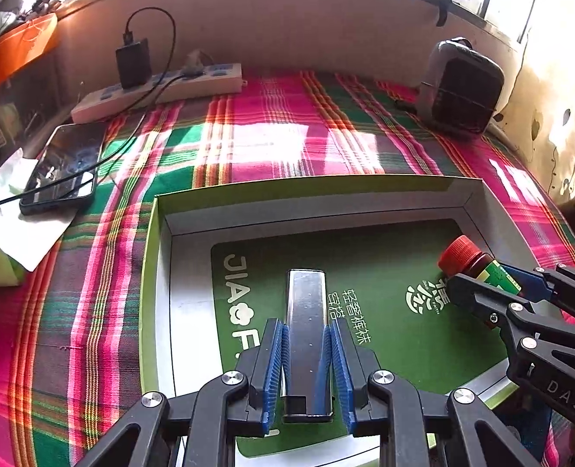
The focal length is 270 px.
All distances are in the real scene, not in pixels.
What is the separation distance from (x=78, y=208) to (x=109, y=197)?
0.100 ft

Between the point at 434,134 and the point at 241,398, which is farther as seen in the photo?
the point at 434,134

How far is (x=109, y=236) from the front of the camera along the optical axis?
6.26 inches

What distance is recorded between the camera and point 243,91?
324 millimetres

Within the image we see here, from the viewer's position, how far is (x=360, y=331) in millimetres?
130

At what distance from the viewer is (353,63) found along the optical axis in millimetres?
407

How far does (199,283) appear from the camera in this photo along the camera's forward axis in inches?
5.57

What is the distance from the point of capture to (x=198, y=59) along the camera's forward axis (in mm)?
312

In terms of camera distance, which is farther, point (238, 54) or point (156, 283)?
point (238, 54)

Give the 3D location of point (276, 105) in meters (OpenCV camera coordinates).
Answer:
(-0.015, -0.156, 0.297)

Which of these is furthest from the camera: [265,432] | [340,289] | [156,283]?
[340,289]

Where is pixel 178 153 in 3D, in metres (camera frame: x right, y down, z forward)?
(-0.099, -0.074, 0.221)

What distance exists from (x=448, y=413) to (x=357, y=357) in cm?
3.8

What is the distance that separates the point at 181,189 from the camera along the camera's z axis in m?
0.188

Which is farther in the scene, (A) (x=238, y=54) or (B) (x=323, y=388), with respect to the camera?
(A) (x=238, y=54)

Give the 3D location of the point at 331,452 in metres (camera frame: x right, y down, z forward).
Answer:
(0.019, 0.098, 0.089)

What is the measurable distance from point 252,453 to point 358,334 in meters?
0.081

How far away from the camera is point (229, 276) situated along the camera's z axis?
5.76 inches

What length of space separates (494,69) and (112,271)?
18.27 inches

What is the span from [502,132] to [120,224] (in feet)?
1.930

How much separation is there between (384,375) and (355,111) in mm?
317

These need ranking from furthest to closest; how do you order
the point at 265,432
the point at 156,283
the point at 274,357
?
the point at 156,283, the point at 274,357, the point at 265,432

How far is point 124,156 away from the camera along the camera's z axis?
22.0 cm
